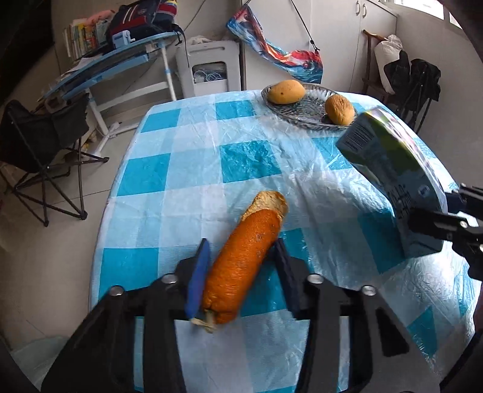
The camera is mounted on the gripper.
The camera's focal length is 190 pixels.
Looking through the camera, the white appliance near (x=211, y=69) is about 88.0 centimetres away.
Measured across, the long orange peel near (x=246, y=260) comes to 2.6 centimetres.
Between the blue desk near (x=115, y=60) and the carton near (x=392, y=169), the nearer to the camera turns out to be the carton.
